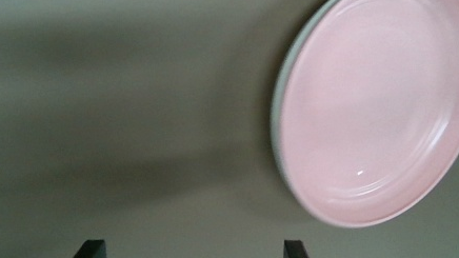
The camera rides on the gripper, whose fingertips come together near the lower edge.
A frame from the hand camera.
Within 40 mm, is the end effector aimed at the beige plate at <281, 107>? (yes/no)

No.

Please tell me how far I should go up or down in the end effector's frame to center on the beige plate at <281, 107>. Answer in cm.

4.8 cm up.

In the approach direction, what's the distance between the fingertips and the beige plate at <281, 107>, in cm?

12.5 cm.

